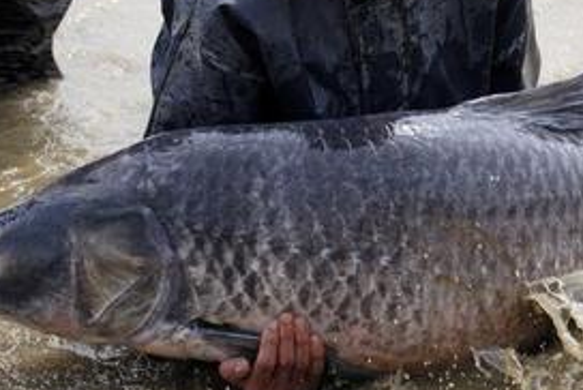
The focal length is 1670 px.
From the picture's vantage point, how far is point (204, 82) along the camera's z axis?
13.6 feet

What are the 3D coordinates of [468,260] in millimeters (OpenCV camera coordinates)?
(412, 153, 3871)

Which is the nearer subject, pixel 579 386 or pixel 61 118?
pixel 579 386

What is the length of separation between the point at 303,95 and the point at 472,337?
78 centimetres

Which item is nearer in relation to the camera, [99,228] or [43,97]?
[99,228]

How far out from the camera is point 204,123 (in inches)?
165

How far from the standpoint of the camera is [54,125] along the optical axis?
5.66m

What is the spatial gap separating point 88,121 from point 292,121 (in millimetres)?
1644

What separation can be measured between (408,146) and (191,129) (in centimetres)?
52

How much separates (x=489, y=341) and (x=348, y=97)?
30.2 inches

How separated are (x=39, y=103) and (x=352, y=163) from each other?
221 cm

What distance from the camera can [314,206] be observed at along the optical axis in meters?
3.80

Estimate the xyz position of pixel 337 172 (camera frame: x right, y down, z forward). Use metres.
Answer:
(0.11, -0.05, 3.84)

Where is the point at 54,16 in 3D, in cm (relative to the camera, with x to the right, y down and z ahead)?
(-81, -61, 580)

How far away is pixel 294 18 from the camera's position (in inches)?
163

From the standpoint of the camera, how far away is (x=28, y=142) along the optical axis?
5.54 m

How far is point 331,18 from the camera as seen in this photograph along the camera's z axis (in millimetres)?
4175

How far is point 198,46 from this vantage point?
4.13 metres

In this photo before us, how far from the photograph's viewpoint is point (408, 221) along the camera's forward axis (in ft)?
12.6

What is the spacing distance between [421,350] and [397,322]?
0.10m
